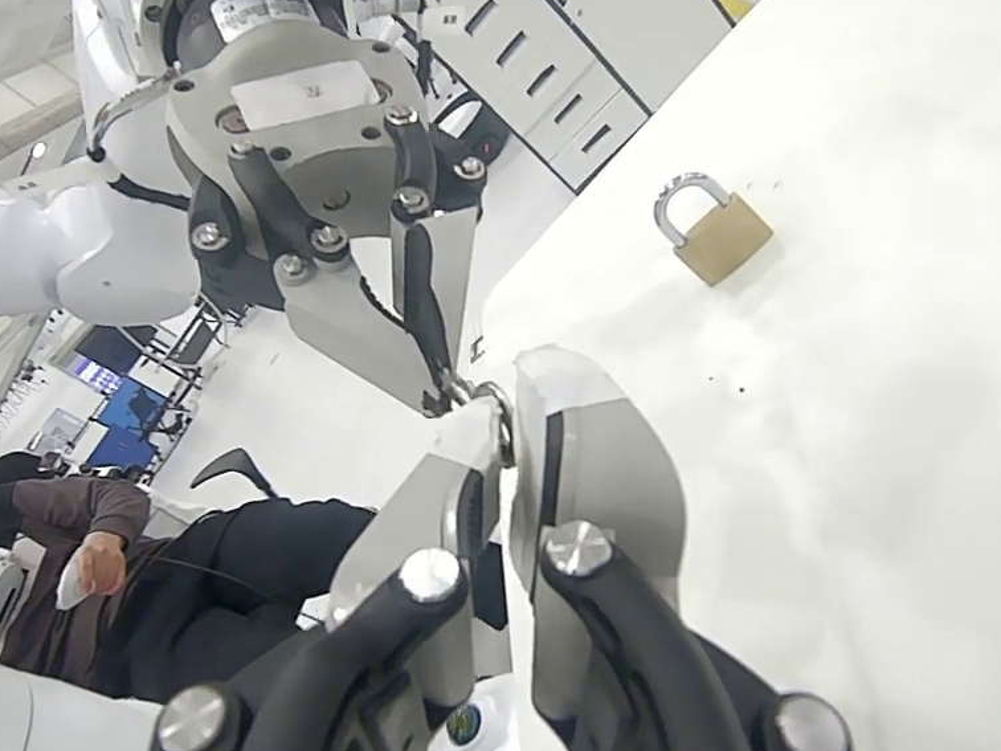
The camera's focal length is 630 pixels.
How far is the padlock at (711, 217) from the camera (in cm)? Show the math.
Physical span: about 4.3 cm
Edges: (676, 253), (735, 194)
Span in the image = sqrt((735 - 676)^2 + (253 - 194)^2) = 83 px
Distance = focal length * physical span / span in the image = 630 * 4.3 / 83 = 32.6 cm
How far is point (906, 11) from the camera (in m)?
0.346
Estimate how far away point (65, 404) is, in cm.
488.5
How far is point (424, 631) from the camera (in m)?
0.076
